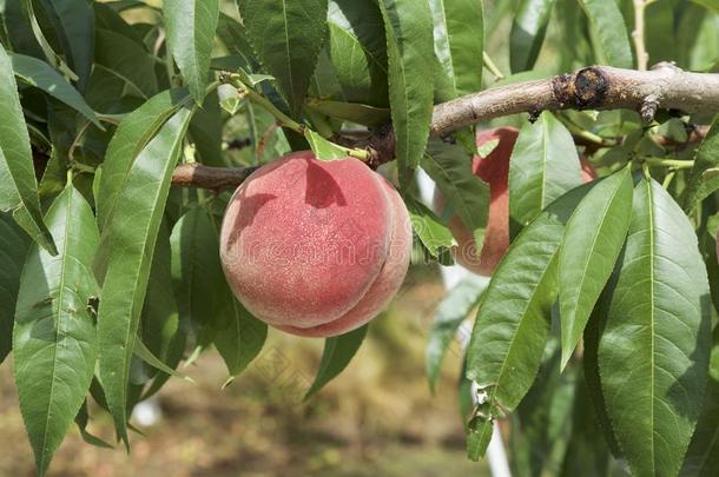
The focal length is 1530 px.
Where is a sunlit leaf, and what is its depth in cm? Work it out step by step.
Location: (133, 259)
Endpoints: (124, 441), (178, 111)
Size in pixels = √((178 - 124)² + (441 - 111)²) = 334 px
Real size ≈ 12.8 cm
Depth = focal length × real size / size in pixels = 1530 × 12.8 / 334 = 58.6 cm
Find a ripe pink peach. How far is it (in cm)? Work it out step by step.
Location: (315, 245)
Endpoints: (221, 245), (409, 243)
Size in pixels = √((409 - 221)² + (245 - 243)²) = 188 px
Real size ≈ 7.8 cm
Depth = focal length × real size / size in pixels = 1530 × 7.8 / 188 = 63.5 cm
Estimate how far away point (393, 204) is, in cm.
64.7
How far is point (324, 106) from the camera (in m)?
0.663
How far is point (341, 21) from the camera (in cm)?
64.6
